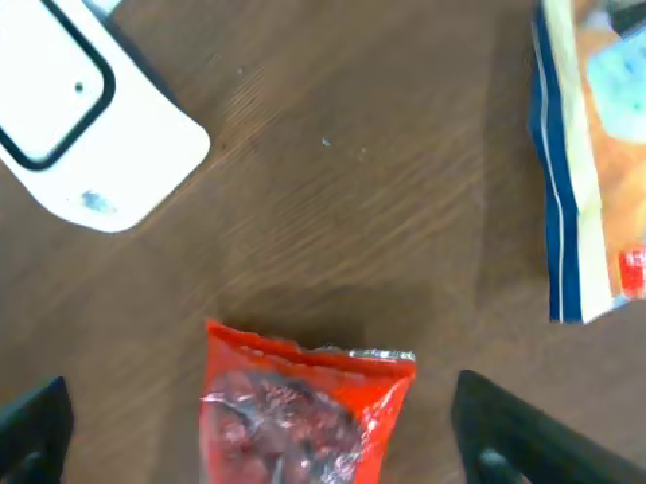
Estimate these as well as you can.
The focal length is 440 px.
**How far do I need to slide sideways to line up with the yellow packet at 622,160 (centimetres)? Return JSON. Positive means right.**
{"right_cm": 13.1}

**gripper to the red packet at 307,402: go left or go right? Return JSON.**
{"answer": "right"}

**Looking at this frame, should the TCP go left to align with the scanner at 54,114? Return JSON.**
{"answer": true}

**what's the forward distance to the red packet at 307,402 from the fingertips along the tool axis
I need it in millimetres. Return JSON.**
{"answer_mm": 83}

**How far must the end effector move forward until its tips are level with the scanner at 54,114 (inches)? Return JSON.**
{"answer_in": 6.4}

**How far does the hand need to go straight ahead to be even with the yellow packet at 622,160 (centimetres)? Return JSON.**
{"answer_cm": 8.5}

